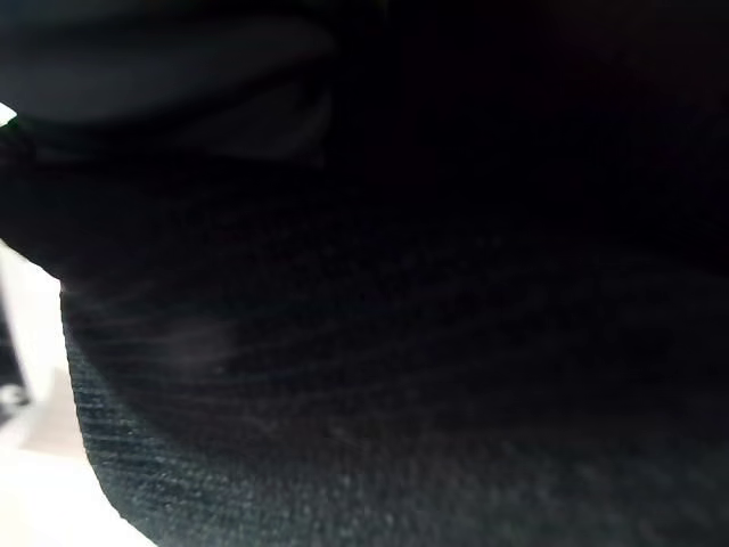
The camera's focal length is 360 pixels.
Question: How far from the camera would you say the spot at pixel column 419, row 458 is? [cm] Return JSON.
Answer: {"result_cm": 3.6}

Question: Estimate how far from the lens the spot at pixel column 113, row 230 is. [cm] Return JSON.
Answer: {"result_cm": 4.6}

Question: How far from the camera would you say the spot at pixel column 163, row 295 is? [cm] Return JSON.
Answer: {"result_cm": 4.5}

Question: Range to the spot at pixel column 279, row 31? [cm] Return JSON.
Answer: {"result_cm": 4.7}

